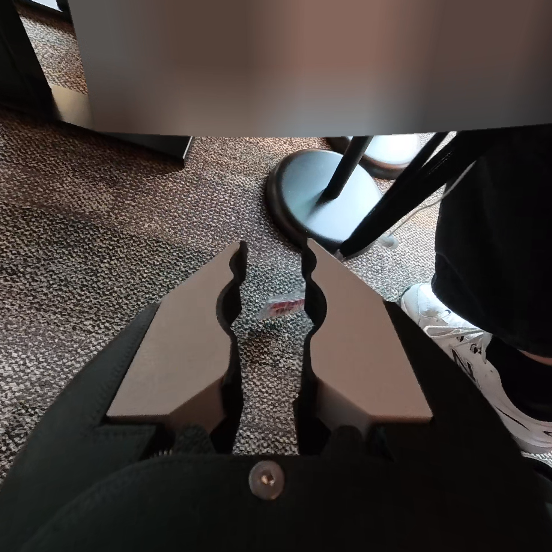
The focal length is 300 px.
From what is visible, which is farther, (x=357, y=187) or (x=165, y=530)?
(x=357, y=187)

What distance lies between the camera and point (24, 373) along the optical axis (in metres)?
0.376

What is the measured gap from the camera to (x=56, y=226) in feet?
1.482

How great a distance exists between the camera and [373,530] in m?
0.045

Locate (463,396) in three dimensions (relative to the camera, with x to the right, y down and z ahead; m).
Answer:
(0.042, 0.026, 0.067)

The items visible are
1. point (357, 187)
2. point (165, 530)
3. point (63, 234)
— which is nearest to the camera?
point (165, 530)

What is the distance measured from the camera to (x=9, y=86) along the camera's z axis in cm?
46.1

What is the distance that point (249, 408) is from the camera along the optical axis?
0.426m

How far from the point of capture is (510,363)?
43.2 centimetres

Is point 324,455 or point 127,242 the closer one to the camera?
point 324,455

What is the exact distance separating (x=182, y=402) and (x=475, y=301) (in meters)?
0.403

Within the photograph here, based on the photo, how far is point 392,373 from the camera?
0.238 ft

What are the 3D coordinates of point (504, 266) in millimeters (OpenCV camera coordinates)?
(231, -11, 305)

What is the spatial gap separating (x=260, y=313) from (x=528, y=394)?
0.396 meters

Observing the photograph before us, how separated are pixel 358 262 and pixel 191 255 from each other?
0.998 feet

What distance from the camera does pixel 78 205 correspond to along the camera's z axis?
473mm

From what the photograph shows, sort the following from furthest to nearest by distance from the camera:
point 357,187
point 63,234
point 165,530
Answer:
point 357,187 > point 63,234 > point 165,530

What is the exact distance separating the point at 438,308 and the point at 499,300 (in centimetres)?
19.9

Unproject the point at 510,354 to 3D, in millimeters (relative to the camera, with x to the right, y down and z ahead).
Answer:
(333, 110, 430)

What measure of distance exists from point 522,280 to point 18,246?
0.623 m

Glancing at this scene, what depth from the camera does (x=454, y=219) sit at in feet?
1.092

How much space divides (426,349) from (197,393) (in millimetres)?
58
